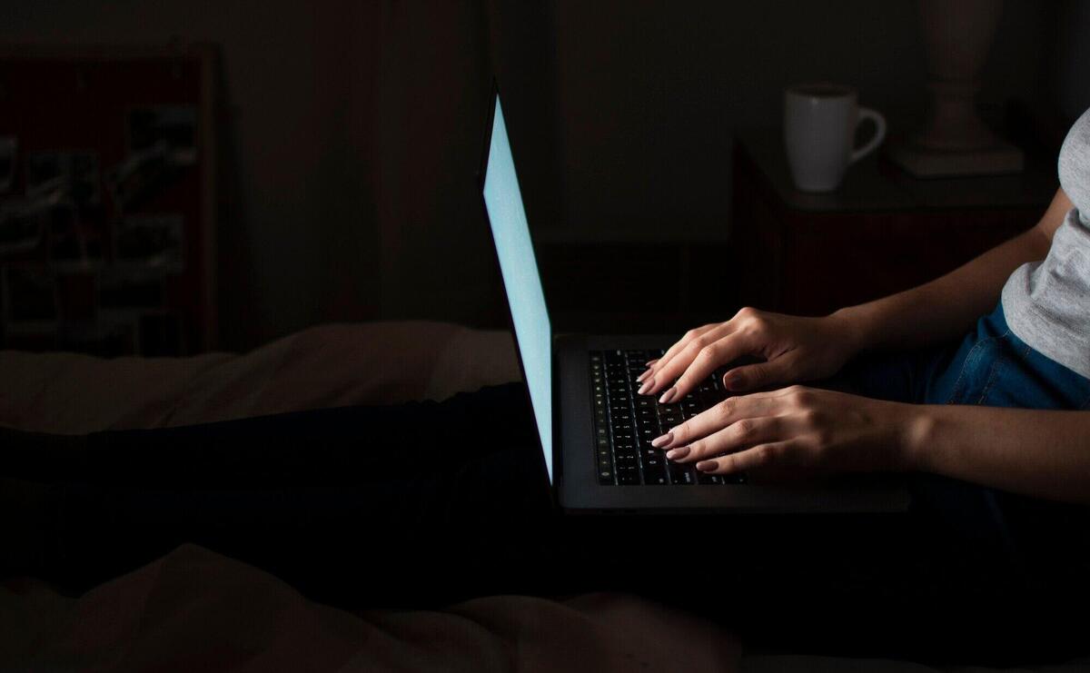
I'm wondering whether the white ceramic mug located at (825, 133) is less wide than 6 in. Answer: Yes
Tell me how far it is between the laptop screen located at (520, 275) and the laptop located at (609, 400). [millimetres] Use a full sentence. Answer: In the real scene, the laptop screen located at (520, 275) and the laptop located at (609, 400) are separated by 117 mm, point to point.
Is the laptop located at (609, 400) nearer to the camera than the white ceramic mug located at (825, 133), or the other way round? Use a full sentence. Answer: Looking at the white ceramic mug located at (825, 133) and the laptop located at (609, 400), what sits nearer the lens is the laptop.
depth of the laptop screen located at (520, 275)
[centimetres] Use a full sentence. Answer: The range from the camera to the laptop screen located at (520, 275) is 121.6 cm.
